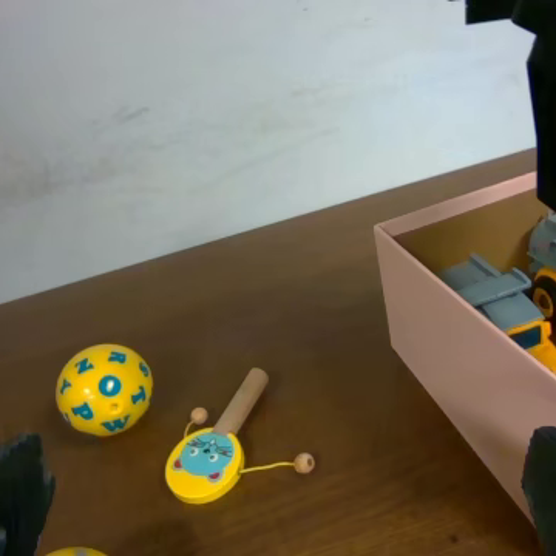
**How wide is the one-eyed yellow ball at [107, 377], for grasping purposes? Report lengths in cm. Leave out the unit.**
6.1

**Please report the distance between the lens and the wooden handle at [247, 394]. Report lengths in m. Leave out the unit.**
0.350

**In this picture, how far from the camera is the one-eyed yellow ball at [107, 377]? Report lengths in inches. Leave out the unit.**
13.0

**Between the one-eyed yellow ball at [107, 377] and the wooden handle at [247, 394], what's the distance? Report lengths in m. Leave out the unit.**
0.095

